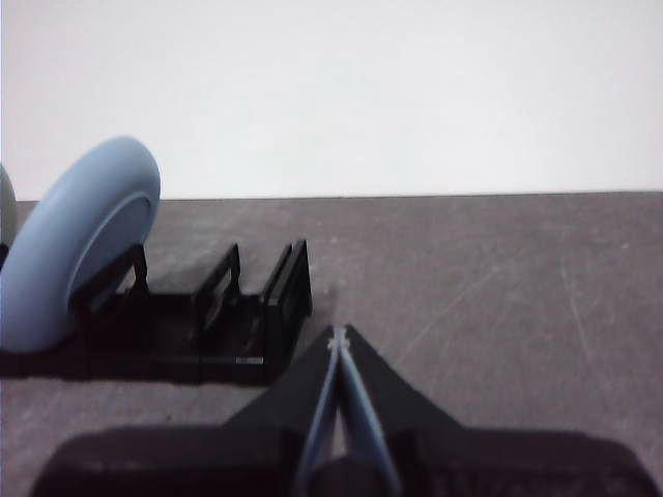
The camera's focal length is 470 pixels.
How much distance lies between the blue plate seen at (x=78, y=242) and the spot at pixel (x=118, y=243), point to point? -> 3.2 inches
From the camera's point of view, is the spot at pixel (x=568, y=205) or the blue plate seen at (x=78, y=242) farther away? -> the spot at pixel (x=568, y=205)
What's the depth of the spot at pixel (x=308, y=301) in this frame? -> About 18.2 inches.
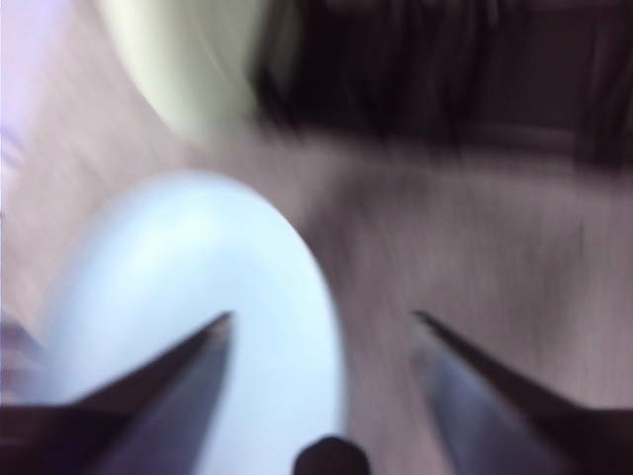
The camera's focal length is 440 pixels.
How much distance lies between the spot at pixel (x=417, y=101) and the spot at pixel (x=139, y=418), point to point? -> 11.6 inches
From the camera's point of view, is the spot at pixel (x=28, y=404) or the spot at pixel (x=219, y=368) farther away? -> the spot at pixel (x=28, y=404)
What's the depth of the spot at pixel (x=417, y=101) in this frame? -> About 12.7 inches.
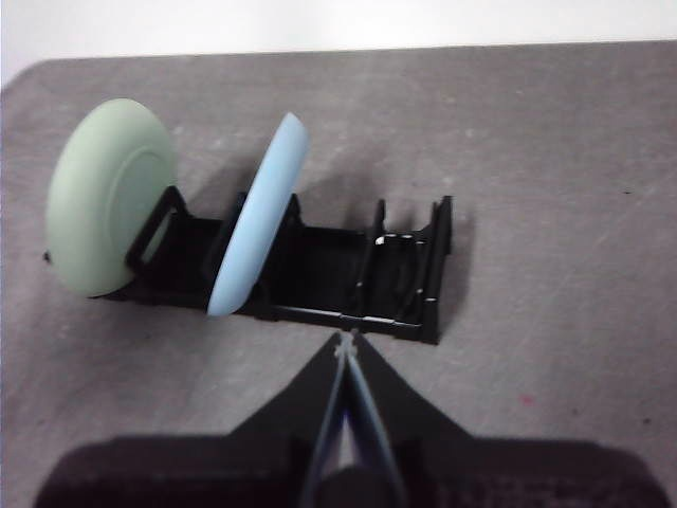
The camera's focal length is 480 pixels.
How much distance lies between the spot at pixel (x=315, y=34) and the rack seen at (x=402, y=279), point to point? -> 19.7 inches
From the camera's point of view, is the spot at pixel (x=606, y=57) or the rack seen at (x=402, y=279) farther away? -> the spot at pixel (x=606, y=57)
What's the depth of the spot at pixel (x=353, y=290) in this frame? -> About 18.9 inches.
